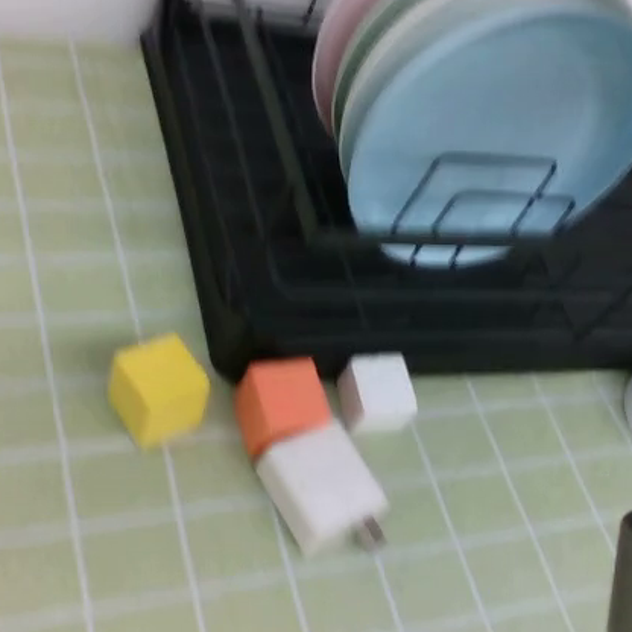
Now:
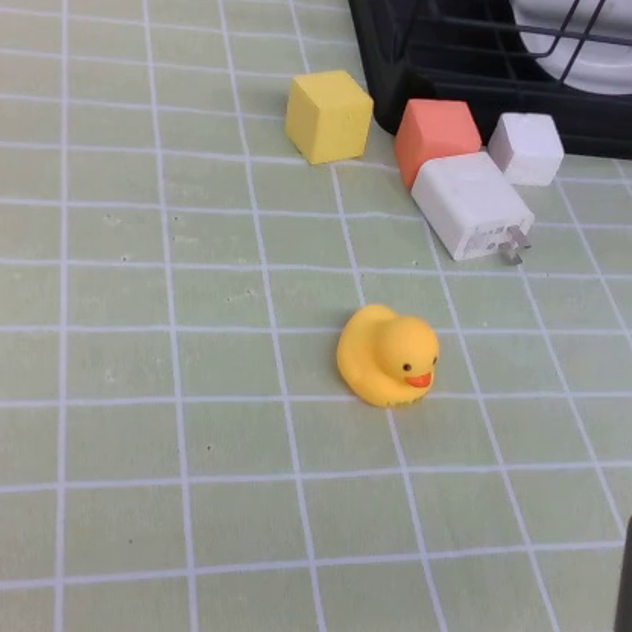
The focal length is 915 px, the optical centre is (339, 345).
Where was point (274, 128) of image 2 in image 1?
[94, 395]
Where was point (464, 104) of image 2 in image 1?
[310, 362]
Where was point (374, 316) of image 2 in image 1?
out of view
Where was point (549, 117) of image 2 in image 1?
[400, 357]
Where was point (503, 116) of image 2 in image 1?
[353, 362]
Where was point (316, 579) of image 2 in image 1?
out of view
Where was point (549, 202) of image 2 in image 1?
[401, 449]
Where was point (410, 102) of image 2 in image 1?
[253, 367]
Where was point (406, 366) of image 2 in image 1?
out of view
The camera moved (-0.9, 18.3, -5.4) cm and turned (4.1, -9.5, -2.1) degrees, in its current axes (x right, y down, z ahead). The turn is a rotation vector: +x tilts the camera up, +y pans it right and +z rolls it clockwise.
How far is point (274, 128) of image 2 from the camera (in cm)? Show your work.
Match in image 1: (94, 395)
Lens distortion: small
With the camera's turn undone = (94, 395) rotated by (-4.1, 9.5, 2.1) degrees = (247, 453)
Shift in y = 453 - 128 = 325 px
Pixels from centre = 453 - 345 = 108 px
Depth = (focal length * move down - pixels from centre * move ahead) / shift = (915 * 18.3 - 108 * (-5.4)) / 325 = (16744.5 - (-583.2)) / 325 = 17327.7 / 325 = 53.3 cm
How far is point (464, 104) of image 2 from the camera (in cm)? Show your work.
Match in image 1: (310, 362)
Lens distortion: small
With the camera's turn undone = (310, 362) rotated by (-4.1, 9.5, 2.1) degrees = (461, 430)
Shift in y = 430 - 104 = 326 px
Pixels from centre = 430 - 345 = 85 px
Depth = (focal length * move down - pixels from centre * move ahead) / shift = (915 * 18.3 - 85 * (-5.4)) / 326 = (16744.5 - (-459)) / 326 = 17203.5 / 326 = 52.8 cm
